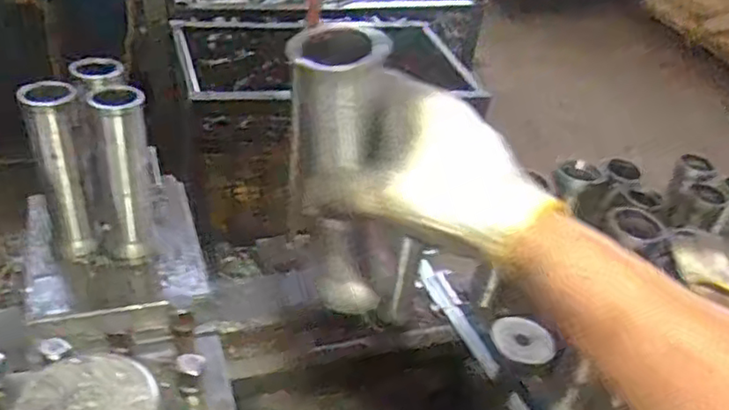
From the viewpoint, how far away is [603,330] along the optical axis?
0.338 meters

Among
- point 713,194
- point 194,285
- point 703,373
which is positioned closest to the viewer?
point 703,373

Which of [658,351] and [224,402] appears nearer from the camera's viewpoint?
[658,351]

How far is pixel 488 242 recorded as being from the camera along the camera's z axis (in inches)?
13.40

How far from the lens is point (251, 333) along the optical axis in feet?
2.458

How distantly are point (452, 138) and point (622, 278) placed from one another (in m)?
0.128

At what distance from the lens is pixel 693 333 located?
12.81 inches

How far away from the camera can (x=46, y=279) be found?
673 mm

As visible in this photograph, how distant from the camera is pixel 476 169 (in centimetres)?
38.9

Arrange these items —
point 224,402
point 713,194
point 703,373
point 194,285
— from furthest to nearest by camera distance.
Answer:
point 713,194 → point 194,285 → point 224,402 → point 703,373

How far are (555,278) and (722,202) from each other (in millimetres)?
578

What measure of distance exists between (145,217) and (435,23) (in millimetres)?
1890

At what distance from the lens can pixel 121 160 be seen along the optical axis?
0.655 metres

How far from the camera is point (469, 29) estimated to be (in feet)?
7.751

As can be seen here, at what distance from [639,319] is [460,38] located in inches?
83.18

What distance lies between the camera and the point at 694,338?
0.323 meters

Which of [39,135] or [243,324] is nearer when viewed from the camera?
[39,135]

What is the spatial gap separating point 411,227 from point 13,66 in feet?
7.668

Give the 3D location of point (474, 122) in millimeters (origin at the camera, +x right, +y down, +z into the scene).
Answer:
(64, -47, 388)

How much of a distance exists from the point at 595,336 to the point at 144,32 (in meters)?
2.058

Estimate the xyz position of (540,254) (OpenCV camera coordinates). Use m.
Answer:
(0.089, 0.026, 0.336)

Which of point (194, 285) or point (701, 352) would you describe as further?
point (194, 285)

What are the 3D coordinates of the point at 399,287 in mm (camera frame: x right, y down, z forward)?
(40, 98, 773)
